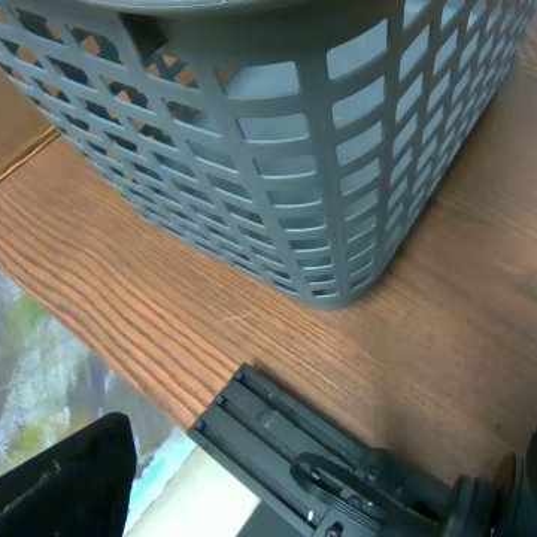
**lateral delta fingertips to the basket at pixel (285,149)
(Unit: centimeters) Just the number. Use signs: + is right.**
-1.5

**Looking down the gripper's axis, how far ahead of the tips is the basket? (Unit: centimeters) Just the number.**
11.6

